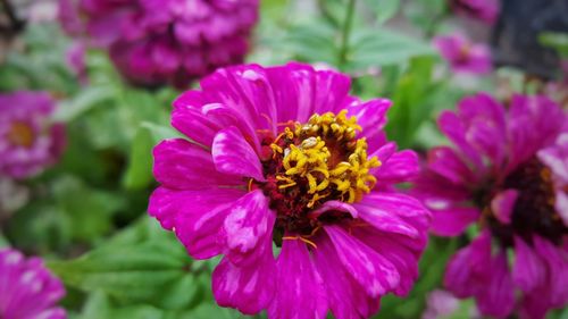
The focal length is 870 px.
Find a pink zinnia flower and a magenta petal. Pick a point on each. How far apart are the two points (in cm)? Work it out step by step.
Pink zinnia flower: at (290, 193), depth: about 20.0 cm
Magenta petal: at (194, 217), depth: about 18.3 cm
Gap in the image plane: about 2.1 cm
Depth gap = 20.0 - 18.3 = 1.7 cm
Total distance = sqrt(gap in the image plane^2 + depth gap^2) = sqrt(2.1^2 + 1.7^2) = 2.7 cm
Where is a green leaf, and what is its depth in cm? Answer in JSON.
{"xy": [139, 269], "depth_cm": 22.7}
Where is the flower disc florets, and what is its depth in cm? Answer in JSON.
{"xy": [316, 169], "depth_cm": 19.9}
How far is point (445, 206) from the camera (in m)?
0.24
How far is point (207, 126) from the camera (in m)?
0.19
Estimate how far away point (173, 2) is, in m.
0.28
